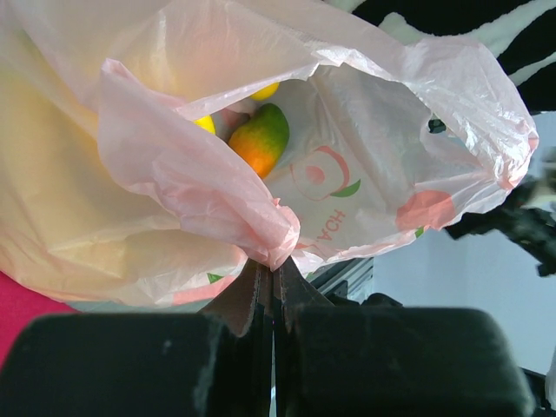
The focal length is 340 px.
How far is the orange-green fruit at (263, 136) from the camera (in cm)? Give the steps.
Real size ≈ 5.5 cm
Endpoints: (249, 121), (281, 154)
Size in pixels = √((281 − 249)² + (154 − 121)²) = 46 px
Depth = focal length × real size / size in pixels = 340 × 5.5 / 46 = 40.7 cm
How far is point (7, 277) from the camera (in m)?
0.234
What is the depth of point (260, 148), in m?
0.404
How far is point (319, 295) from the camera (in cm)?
9.3
